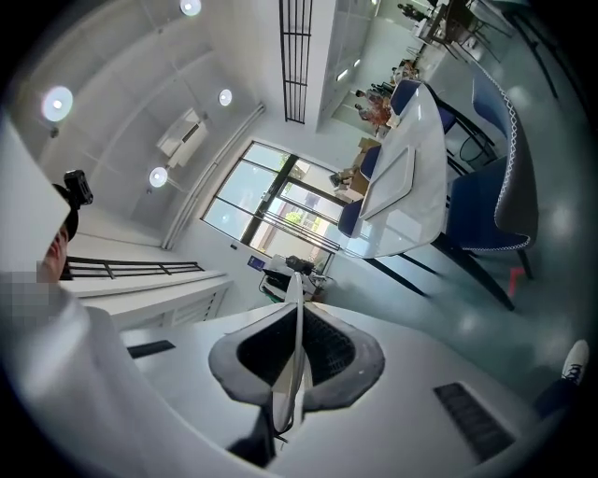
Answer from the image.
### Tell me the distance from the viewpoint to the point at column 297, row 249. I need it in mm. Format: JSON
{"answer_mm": 4252}

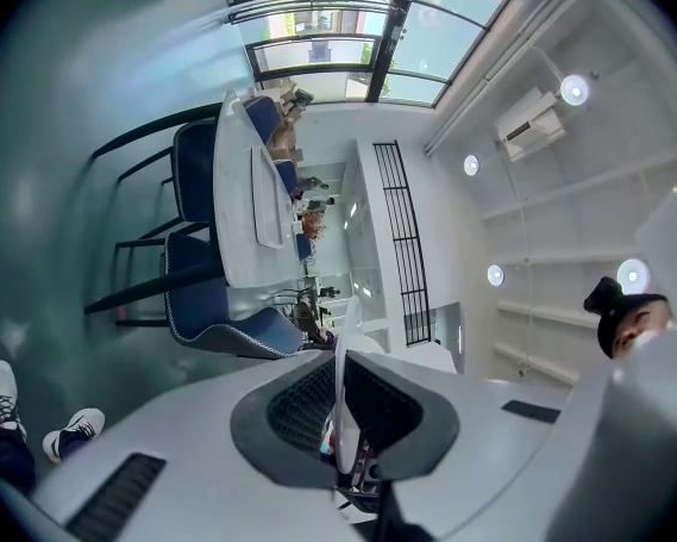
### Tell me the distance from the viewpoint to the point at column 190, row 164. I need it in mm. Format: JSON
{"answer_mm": 532}

